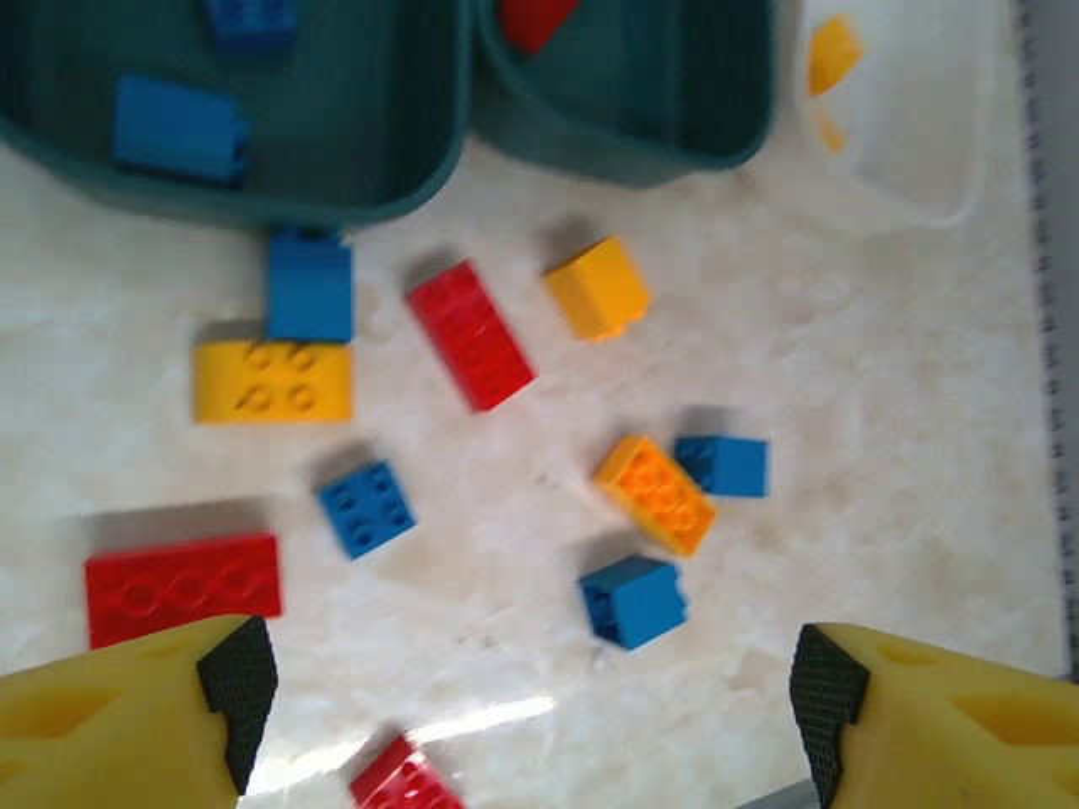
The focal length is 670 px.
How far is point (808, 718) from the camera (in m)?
0.090
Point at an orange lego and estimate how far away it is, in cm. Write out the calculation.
Location: (638, 472)
Opposite edges: (613, 450), (702, 536)
Size in the image = sqrt((702 - 613)**2 + (536 - 450)**2) = 124 px
True size ~ 6.7 cm
Distance from the camera = focal length * true size / size in the image = 670 * 6.7 / 124 = 36.2 cm
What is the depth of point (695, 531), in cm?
35.0
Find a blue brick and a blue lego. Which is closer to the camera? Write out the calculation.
Blue brick: at (365, 504), depth ~ 27.3 cm
Blue lego: at (634, 602), depth ~ 31.7 cm
Compare the depths: 27.3 < 31.7
Closer to the camera: blue brick
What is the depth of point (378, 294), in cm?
30.1
